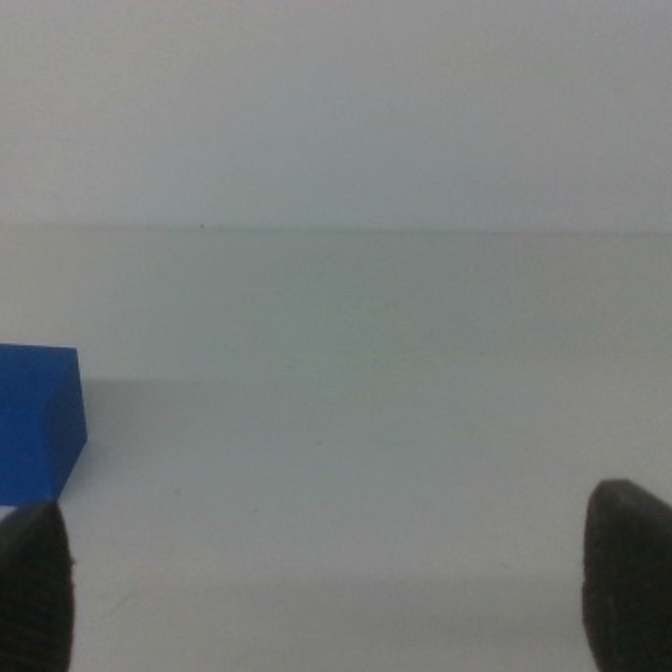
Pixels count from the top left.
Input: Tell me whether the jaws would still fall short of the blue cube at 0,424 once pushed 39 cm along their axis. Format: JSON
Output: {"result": false}
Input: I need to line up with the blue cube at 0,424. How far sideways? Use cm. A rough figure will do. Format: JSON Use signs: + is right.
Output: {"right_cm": -13}
